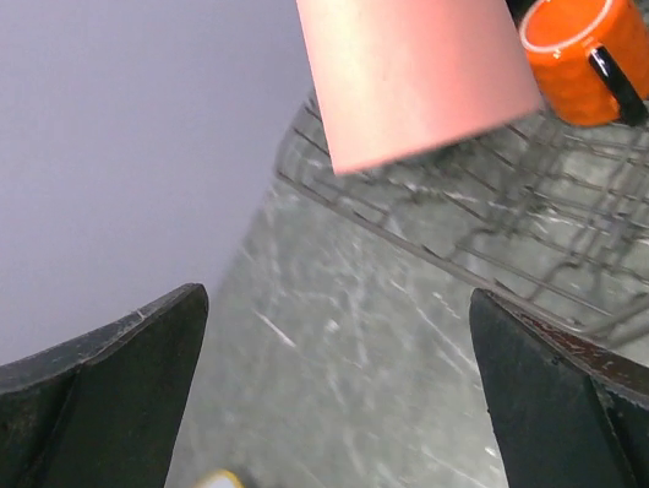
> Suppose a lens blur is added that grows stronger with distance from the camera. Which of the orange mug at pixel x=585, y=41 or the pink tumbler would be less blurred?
the pink tumbler
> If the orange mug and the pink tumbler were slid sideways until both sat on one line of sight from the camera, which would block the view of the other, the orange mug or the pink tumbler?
the pink tumbler
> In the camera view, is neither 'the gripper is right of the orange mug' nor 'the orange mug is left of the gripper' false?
no
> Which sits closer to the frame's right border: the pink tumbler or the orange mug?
the orange mug
